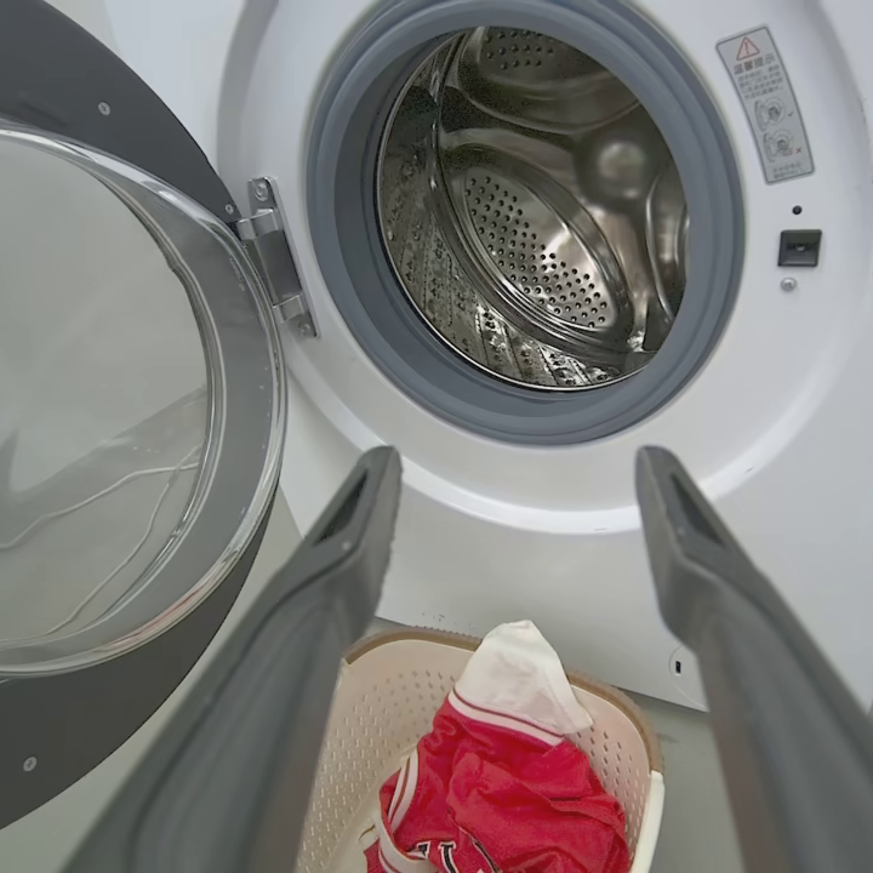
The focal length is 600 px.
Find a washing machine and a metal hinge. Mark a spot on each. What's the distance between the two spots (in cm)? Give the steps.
Washing machine: at (514, 238), depth ≈ 82.9 cm
Metal hinge: at (261, 228), depth ≈ 50.3 cm
Offset in the image plane ≈ 23.8 cm
Depth offset = 82.9 − 50.3 = 32.6 cm
Distance = √(offset in the image plane² + depth offset²) = √(23.8² + 32.6²) = 40.4 cm
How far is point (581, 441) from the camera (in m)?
0.500
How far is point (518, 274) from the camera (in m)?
0.852
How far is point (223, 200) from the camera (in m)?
0.467
